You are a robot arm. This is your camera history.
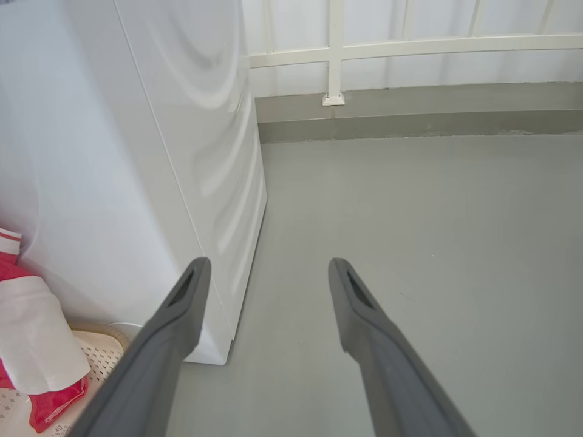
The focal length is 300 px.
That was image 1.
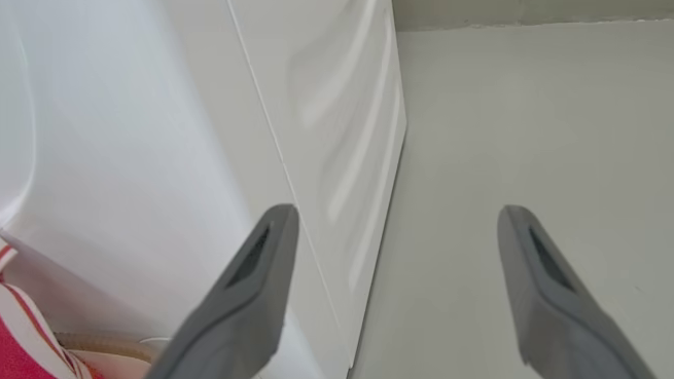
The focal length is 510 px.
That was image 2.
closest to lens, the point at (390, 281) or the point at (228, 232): the point at (228, 232)
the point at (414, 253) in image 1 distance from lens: 58.5 centimeters
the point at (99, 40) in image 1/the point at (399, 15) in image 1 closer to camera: the point at (99, 40) in image 1
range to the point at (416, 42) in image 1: 88.3 centimeters
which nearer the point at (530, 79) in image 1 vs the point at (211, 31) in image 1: the point at (211, 31) in image 1
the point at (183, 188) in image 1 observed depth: 28.0 centimeters
